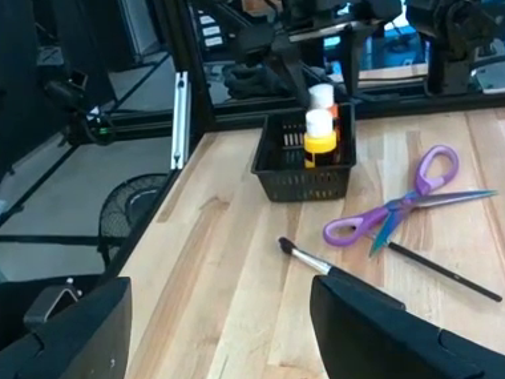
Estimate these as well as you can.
1. Is the purple scissors closer to the image's left edge than to its right edge?
Options: yes | no
no
2. From the camera's view, to which side is the gripper displaced from the purple scissors, right or left?
Options: right | left
left
